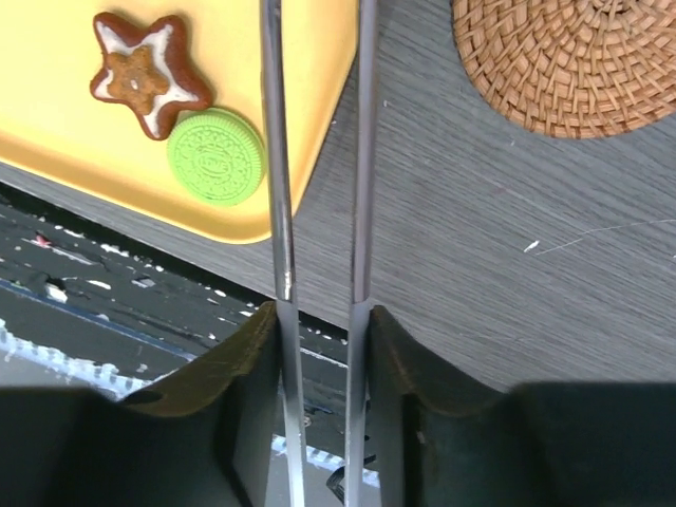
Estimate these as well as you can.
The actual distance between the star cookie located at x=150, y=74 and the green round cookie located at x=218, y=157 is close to 42 millimetres.
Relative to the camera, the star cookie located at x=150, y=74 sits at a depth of 176 millimetres.
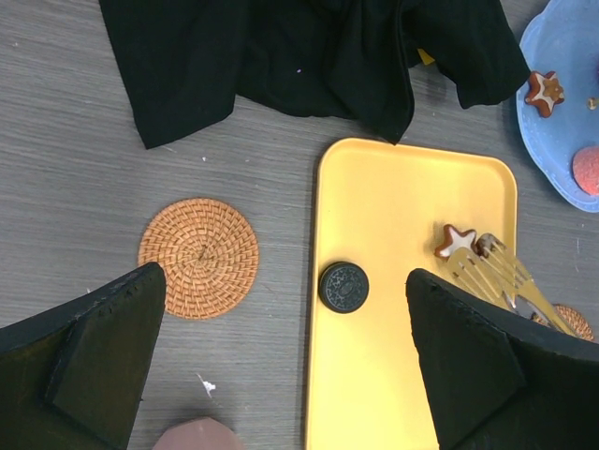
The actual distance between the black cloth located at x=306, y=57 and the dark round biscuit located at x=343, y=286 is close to 198 millimetres.
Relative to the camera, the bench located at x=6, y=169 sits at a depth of 288 millimetres.
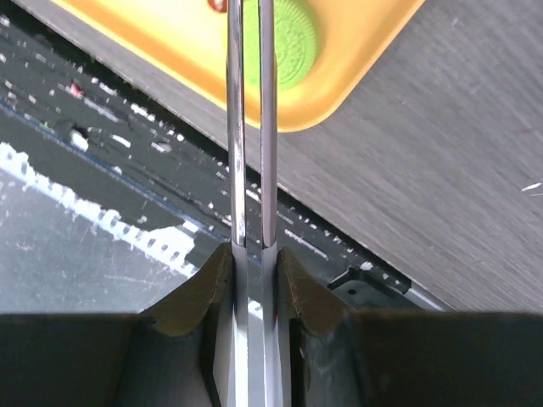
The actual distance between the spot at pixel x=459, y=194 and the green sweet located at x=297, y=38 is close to 124 millimetres.
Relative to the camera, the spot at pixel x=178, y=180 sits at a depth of 247 millimetres.
